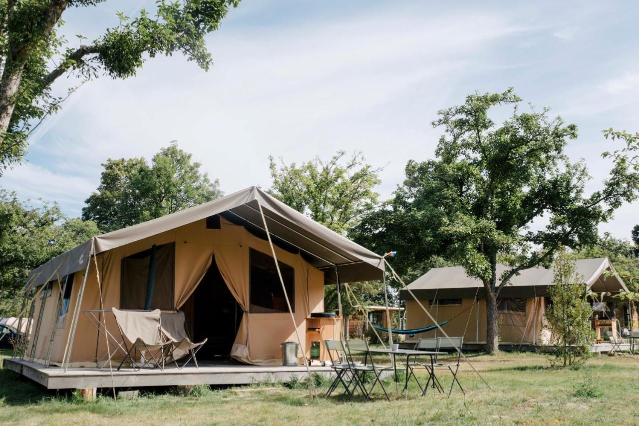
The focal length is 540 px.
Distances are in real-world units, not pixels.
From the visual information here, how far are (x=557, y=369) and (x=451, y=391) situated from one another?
14.0ft

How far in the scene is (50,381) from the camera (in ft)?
18.4

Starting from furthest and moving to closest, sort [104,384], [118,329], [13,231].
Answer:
[13,231] → [118,329] → [104,384]

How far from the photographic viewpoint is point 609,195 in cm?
1179

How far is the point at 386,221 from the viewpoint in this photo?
41.9 feet

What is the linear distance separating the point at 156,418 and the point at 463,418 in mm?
2796

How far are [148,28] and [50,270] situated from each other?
154 inches

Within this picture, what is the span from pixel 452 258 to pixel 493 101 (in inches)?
154

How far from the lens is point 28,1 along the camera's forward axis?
21.1 ft

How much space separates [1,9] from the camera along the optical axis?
6.48 m

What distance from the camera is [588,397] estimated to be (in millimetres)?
5945

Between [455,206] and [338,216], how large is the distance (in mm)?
6102

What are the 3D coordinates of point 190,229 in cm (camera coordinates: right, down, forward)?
(-194, 25, 812)

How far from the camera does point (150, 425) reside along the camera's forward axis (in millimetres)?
4707

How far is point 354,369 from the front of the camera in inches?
240

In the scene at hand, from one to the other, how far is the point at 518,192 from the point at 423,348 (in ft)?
24.7

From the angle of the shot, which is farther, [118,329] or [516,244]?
[516,244]

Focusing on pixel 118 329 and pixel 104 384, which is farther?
pixel 118 329

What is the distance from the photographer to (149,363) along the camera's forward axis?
6973mm

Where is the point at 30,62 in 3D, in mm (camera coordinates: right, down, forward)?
(-3692, -1927, 6891)

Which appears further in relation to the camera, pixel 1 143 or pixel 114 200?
pixel 114 200

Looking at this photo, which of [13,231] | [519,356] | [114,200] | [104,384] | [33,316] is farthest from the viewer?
[114,200]

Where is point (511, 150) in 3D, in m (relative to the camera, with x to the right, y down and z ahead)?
(4.34, -1.41, 12.15)
